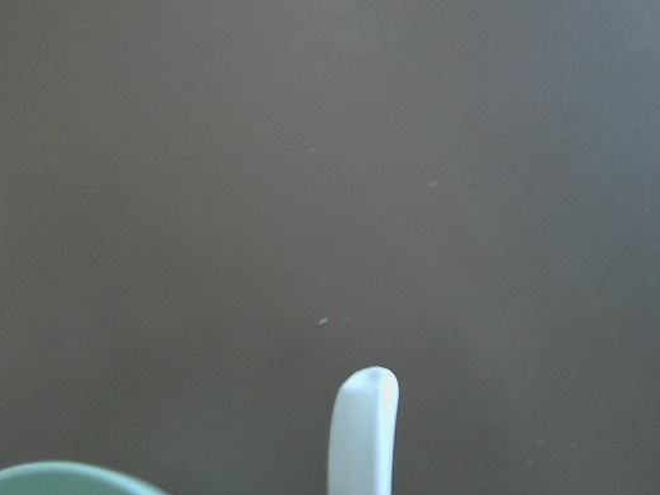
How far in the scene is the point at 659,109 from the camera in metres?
0.248

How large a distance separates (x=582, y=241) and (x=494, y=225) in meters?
0.034

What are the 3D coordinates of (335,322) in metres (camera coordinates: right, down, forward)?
(0.002, 0.031, 0.243)

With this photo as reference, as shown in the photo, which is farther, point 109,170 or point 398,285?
point 109,170

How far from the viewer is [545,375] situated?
0.231 metres

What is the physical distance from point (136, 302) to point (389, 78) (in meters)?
0.150

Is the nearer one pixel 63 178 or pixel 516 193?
pixel 516 193

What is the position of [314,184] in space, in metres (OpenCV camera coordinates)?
(-0.007, -0.027, 0.257)

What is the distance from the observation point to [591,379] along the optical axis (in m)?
0.229

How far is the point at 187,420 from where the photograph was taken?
24.3 cm

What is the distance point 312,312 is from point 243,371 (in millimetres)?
37

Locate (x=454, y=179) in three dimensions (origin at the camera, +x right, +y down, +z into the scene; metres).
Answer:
(0.052, -0.029, 0.250)

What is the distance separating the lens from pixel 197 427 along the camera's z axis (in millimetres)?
242

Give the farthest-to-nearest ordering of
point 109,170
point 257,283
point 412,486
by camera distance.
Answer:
point 109,170 → point 257,283 → point 412,486

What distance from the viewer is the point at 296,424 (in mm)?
237

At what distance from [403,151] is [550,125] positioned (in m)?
0.062

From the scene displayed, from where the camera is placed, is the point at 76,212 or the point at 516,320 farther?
the point at 76,212

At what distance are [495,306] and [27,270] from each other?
206mm

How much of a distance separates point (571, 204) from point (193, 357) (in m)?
0.167

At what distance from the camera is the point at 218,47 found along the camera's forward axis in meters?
0.279

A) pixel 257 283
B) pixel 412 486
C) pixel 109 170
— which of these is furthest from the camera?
pixel 109 170

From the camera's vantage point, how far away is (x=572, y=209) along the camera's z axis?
243mm

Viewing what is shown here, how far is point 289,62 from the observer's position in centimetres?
27.3
